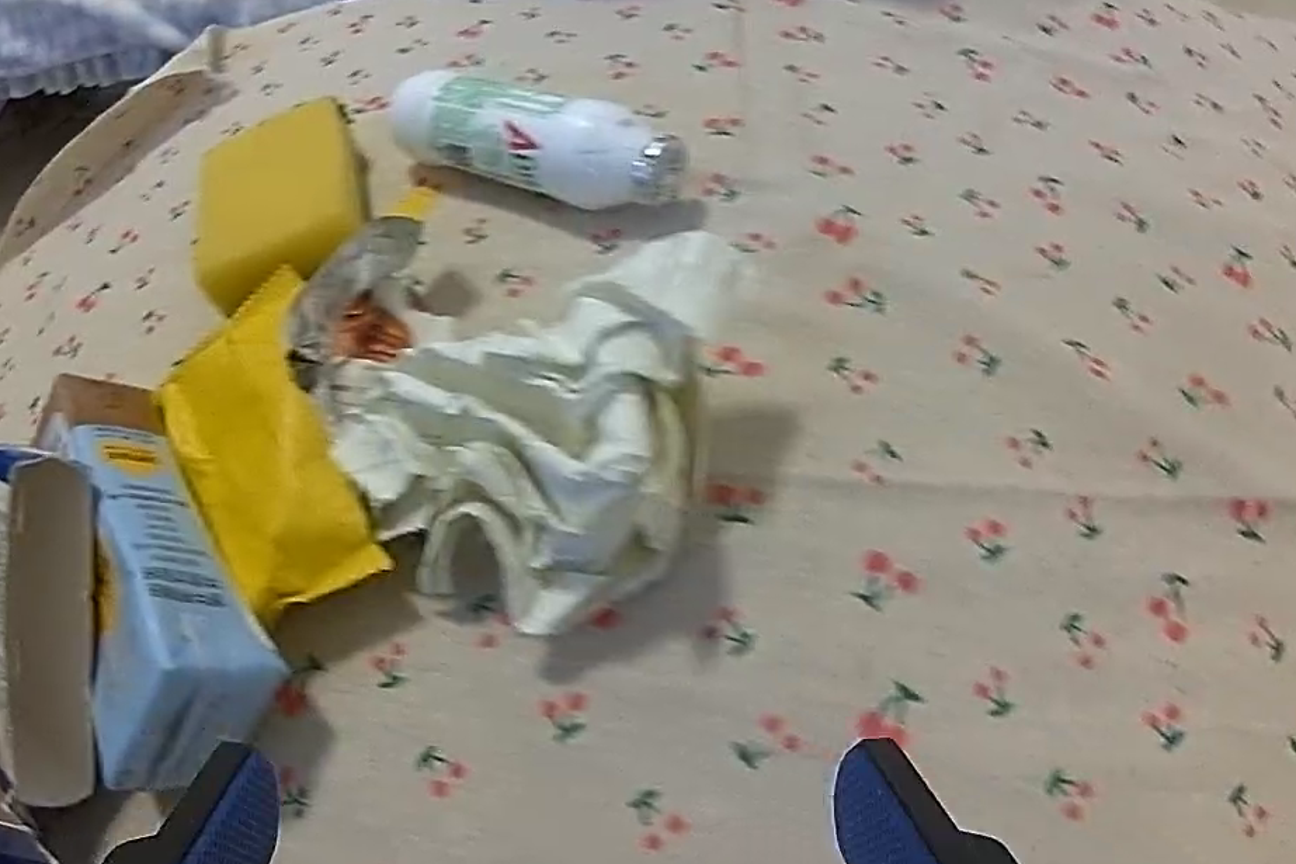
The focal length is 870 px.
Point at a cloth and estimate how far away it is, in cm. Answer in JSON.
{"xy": [549, 446], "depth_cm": 19.0}
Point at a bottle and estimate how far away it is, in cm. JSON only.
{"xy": [589, 155], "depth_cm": 25.8}
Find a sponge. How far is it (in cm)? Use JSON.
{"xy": [284, 193], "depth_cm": 28.1}
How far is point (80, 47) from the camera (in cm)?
61.5
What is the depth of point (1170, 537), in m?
0.193
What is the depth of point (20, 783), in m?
0.191
